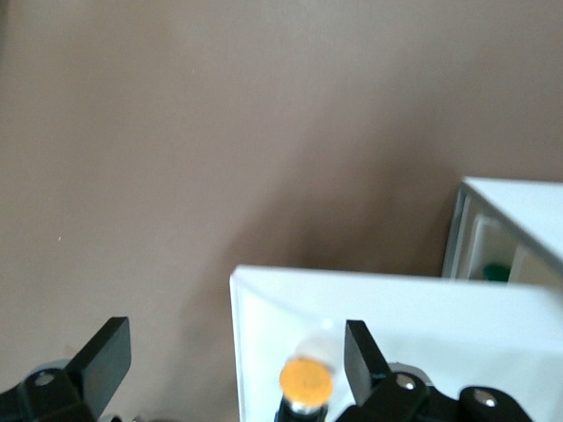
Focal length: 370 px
What's the approach distance from the fingertips to the orange cap? Reply in plain English. Answer: 88 mm.
To aim straight at the orange cap, how far up or down in the gripper frame should the gripper travel? Reply in plain English. Answer: Shift 85 mm down to line up.
does the gripper need to shift right to line up with the orange cap
Reply YES or NO. Answer: YES
